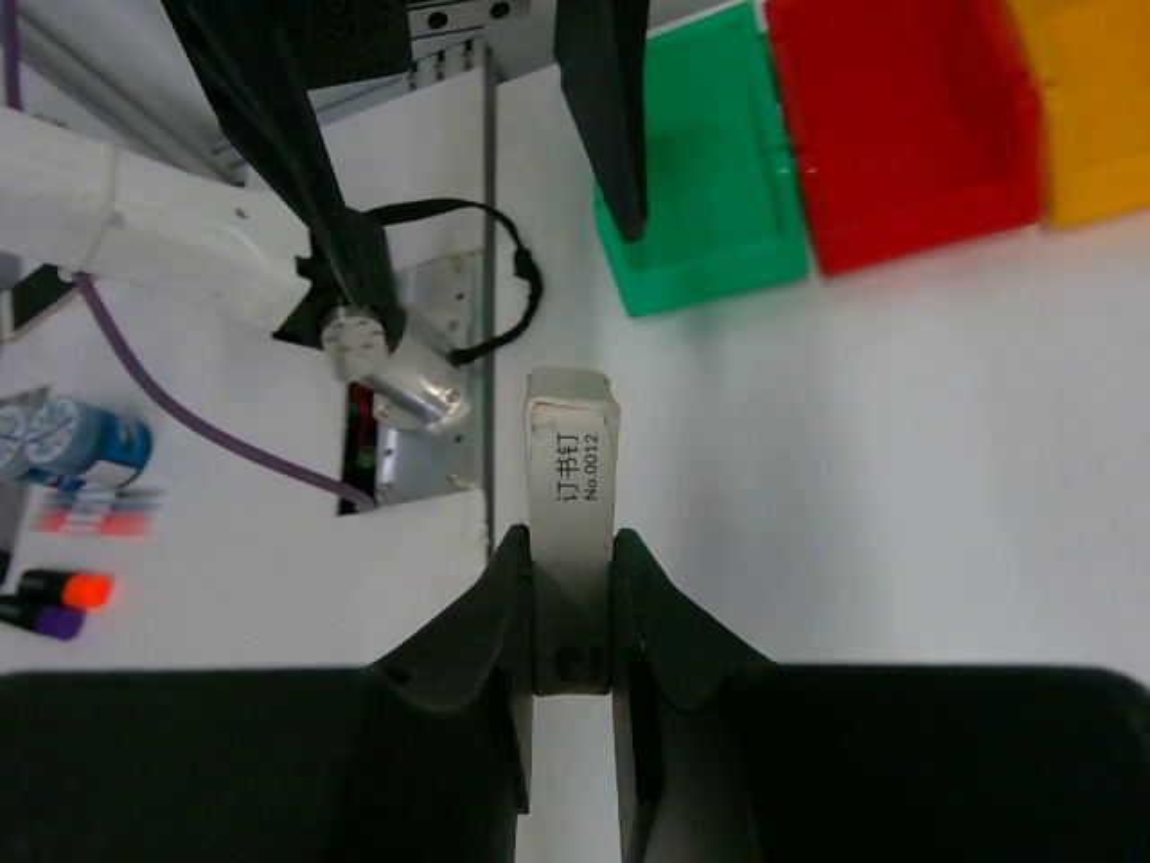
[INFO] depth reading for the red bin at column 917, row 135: 46.6 centimeters
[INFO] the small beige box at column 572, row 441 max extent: 5.8 centimeters
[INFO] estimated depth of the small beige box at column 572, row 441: 11.4 centimeters
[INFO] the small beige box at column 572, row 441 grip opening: 1.4 centimeters
